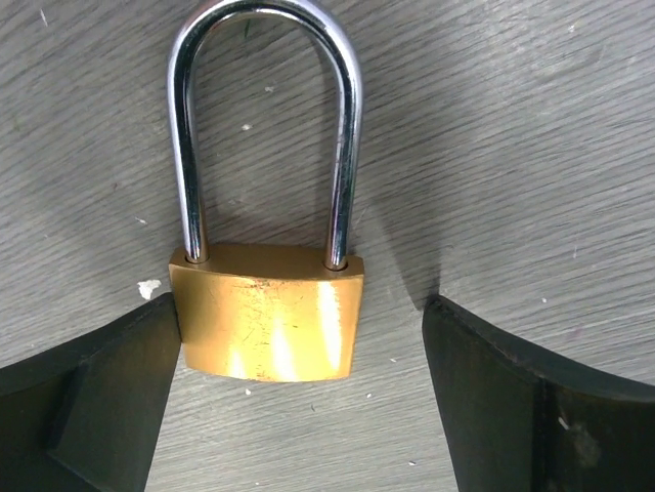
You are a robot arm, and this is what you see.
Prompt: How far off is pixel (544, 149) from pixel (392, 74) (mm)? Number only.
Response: 46

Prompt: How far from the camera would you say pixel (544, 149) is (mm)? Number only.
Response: 119

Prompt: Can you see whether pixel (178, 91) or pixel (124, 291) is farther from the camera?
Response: pixel (124, 291)

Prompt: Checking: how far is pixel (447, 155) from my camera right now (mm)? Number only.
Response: 120

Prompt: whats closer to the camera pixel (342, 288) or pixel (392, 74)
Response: pixel (392, 74)

